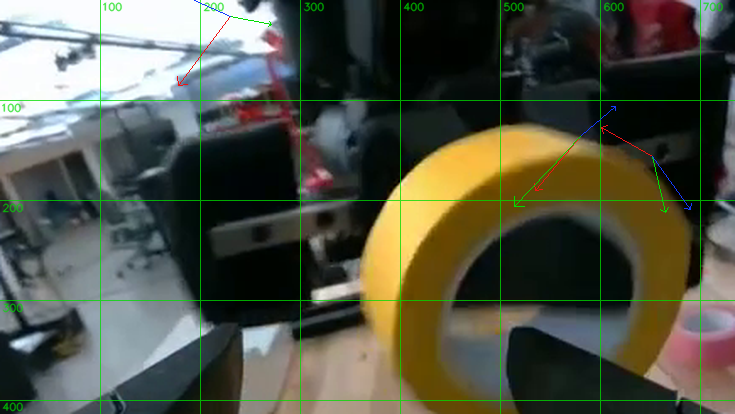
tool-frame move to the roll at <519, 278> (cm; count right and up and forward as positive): (3.1, 1.1, 1.7)
